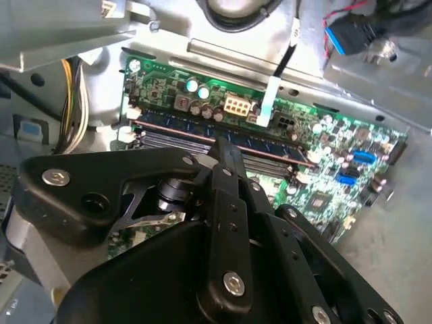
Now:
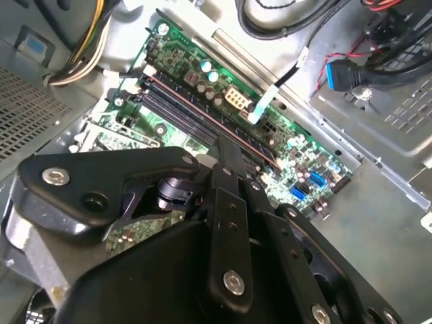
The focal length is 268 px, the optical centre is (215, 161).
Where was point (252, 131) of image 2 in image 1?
[268, 132]
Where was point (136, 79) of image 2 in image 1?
[127, 126]
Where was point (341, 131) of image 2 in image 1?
[371, 102]
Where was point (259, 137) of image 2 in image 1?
[279, 135]
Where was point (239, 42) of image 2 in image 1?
[220, 43]
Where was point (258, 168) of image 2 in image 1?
[290, 168]
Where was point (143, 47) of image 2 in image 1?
[123, 91]
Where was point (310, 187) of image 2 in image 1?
[358, 169]
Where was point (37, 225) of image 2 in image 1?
on the gripper
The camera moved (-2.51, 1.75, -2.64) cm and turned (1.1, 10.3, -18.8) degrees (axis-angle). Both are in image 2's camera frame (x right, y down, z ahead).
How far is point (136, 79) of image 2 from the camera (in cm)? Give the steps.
In image 1: (127, 126)
Lens distortion: small
With the camera's turn undone = (127, 126) rotated by (-1.1, -10.3, 18.8) degrees = (88, 92)
Disparity in x = 88 - 136 = -48 px
Pixels from centre = 88 - 215 = -127 px
Depth = (focal length * move right - pixels from centre * move ahead) / disparity = (268 * (-2.51) - (-127) * (-2.64)) / (-48) = (-672.68 - 335.28) / (-48) = -1007.96 / (-48) = 21.0 cm
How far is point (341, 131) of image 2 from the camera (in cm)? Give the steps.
In image 1: (371, 102)
Lens distortion: small
With the camera's turn undone = (371, 102) rotated by (-1.1, -10.3, 18.8) degrees = (321, 153)
Disparity in y = 153 - 131 = 22 px
Pixels from centre = 153 - 161 = -8 px
Depth = (focal length * move down - pixels from centre * move ahead) / disparity = (268 * 1.75 - (-8) * (-2.64)) / 22 = (469 - 21.12) / 22 = 447.88 / 22 = 20.4 cm
